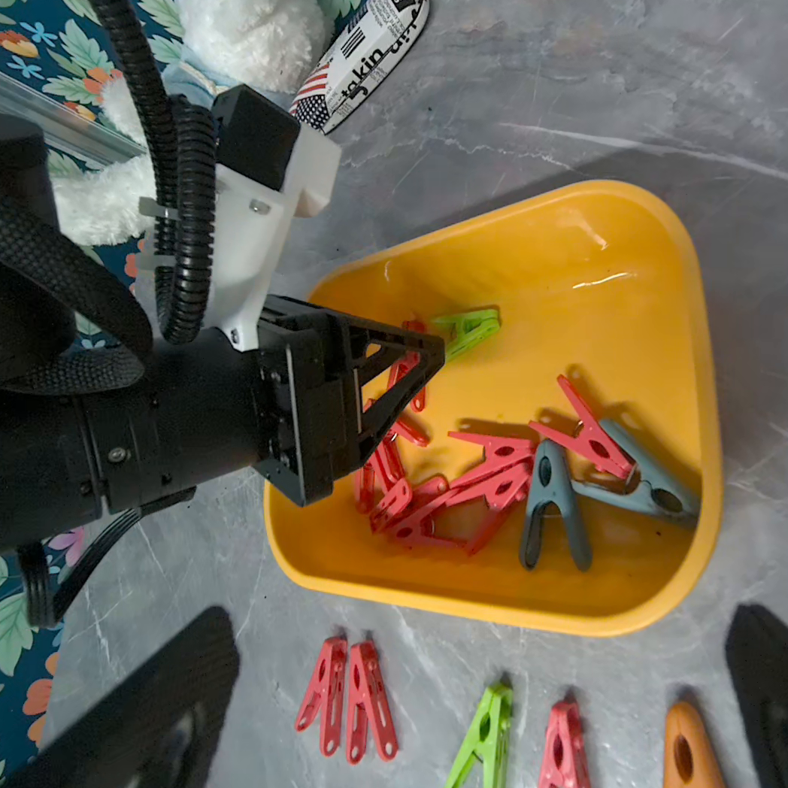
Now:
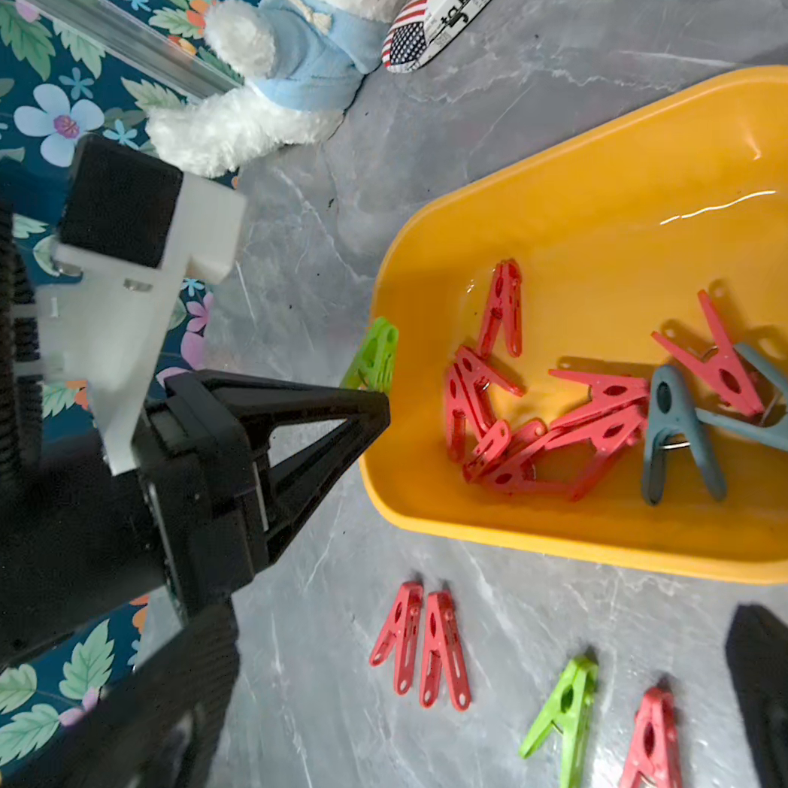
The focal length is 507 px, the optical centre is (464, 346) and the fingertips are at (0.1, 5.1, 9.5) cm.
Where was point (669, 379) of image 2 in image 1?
[549, 453]
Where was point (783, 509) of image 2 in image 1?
[637, 557]
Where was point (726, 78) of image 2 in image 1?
[576, 187]
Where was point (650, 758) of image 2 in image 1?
[560, 769]
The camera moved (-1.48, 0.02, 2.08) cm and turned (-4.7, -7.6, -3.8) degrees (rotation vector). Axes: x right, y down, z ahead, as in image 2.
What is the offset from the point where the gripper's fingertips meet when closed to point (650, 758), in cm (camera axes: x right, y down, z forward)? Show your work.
Same point in image 1: (560, 769)
Lens distortion: small
Without the rotation = (560, 769) rotated by (4.7, 7.6, 3.8) degrees = (597, 721)
Parallax in x = 597 - 650 = -53 px
Pixels from centre = 597 - 464 = 133 px
Depth = (focal length * move right - pixels from centre * move ahead) / parallax = (507 * (-1.48) - 133 * 2.08) / (-53) = (-750.36 - 276.64) / (-53) = -1027 / (-53) = 19.4 cm
Right of the camera ~ 7.1 cm
Down from the camera ~ 14.8 cm
From the fingertips = (right, down, depth) - fingertips = (7.1, 14.8, 19.4) - (0.1, 5.1, 9.5) = (7.0, 9.7, 9.9) cm
Would closing now pinch that exact spot? no
